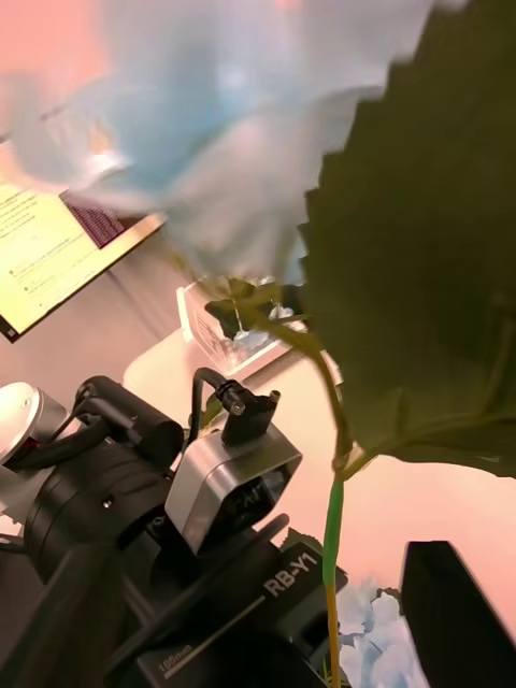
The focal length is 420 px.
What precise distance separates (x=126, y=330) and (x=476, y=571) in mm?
2170

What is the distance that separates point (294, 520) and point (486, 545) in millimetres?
183

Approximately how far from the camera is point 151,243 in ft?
7.065

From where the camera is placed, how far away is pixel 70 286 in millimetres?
1633

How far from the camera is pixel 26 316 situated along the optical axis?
159.4 cm

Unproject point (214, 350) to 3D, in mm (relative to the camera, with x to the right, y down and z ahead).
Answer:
(-64, 9, 711)

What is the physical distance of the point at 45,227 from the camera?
4.969ft

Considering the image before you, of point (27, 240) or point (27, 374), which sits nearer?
point (27, 240)

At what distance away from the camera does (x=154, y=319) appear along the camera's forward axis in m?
2.320

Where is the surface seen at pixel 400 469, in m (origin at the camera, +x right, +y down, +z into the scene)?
(0.149, 0.125, 0.425)

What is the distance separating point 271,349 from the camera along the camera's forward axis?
65.3cm

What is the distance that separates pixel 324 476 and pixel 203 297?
0.495 metres

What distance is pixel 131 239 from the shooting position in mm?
1688

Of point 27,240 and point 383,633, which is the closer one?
point 383,633

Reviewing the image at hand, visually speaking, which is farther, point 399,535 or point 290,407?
point 290,407

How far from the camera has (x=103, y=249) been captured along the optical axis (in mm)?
1644

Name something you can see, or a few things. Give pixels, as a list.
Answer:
- stem (333, 560)

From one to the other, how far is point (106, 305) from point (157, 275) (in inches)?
12.05
